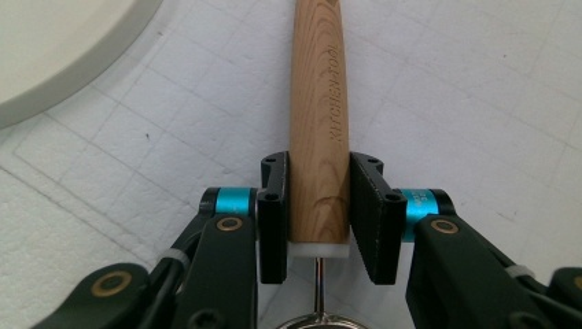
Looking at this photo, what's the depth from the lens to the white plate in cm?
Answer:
Depth: 11.9 cm.
